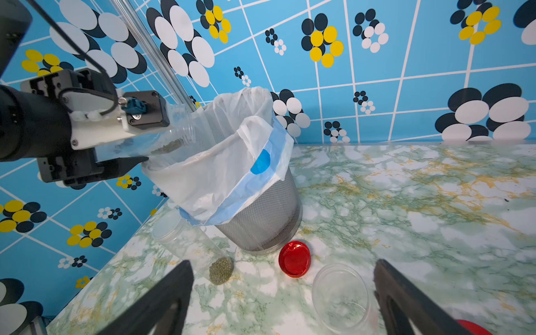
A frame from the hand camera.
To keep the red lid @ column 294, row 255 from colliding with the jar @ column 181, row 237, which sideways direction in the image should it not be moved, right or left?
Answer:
left
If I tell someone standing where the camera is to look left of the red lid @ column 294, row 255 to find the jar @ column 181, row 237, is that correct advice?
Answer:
yes
